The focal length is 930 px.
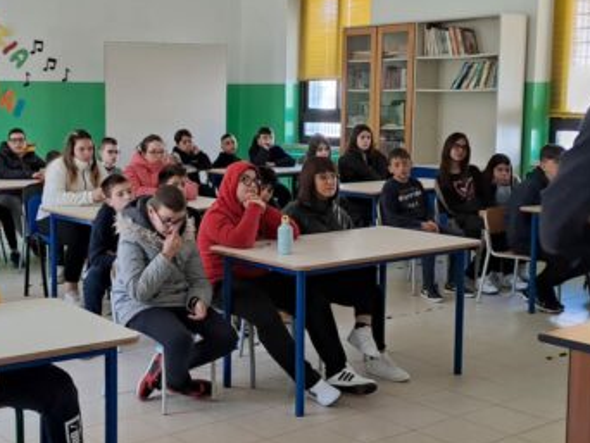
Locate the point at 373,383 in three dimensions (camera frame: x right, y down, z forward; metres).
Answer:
(0.35, 0.75, 4.37)

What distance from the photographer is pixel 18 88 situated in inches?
358

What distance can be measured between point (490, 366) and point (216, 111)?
6.22m

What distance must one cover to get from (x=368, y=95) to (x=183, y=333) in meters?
5.78

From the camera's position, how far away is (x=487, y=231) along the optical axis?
21.3ft

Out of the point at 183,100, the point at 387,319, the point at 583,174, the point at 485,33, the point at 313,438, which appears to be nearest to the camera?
the point at 583,174

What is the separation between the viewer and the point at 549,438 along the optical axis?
3.90m

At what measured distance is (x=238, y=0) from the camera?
10951 mm

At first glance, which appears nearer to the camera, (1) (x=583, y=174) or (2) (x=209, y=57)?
(1) (x=583, y=174)

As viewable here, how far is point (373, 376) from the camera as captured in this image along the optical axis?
4.67 m

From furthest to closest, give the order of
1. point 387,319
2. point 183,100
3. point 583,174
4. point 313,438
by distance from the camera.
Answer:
1. point 183,100
2. point 387,319
3. point 313,438
4. point 583,174

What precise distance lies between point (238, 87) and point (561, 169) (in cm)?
978

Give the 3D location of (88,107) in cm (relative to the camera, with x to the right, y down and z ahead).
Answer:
(-218, -120, 965)

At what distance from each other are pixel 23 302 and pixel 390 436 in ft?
5.34

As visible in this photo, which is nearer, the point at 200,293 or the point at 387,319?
the point at 200,293

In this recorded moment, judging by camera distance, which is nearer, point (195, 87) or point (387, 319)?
point (387, 319)

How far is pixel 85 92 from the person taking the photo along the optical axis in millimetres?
9610

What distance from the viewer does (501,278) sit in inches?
273

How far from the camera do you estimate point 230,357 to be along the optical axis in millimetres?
4444

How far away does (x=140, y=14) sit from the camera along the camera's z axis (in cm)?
1004

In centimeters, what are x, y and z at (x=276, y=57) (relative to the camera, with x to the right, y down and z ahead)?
(-22, -189, 1071)

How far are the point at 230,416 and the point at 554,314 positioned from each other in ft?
9.33

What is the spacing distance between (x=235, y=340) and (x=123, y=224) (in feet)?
2.37
